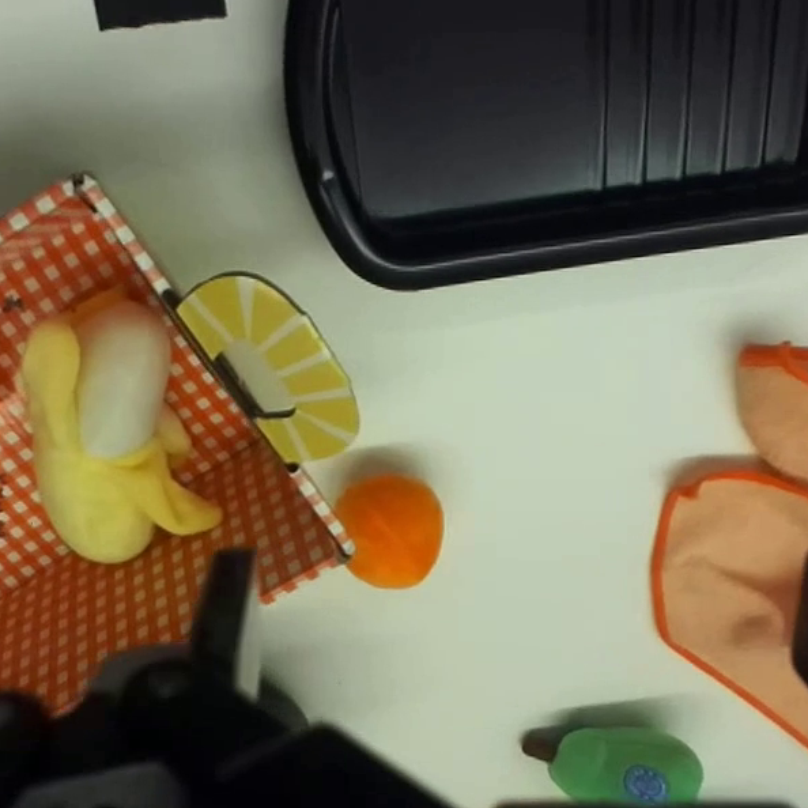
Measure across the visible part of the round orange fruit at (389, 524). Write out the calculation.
Physical span ≈ 5.6 cm
Endpoints: (389, 472), (389, 589)
Span in pixels = 589 - 472 = 117 px
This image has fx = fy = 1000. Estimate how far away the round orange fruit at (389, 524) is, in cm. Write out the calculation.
Distance from the camera = focal length * physical span / span in pixels = 1000 * 5.6 / 117 = 47.9 cm
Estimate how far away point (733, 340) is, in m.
0.475
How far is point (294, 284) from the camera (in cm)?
44.3
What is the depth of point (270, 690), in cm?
54.6
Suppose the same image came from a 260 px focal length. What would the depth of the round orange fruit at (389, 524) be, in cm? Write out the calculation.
Distance from the camera = focal length * physical span / span in pixels = 260 * 5.6 / 117 = 12.4 cm
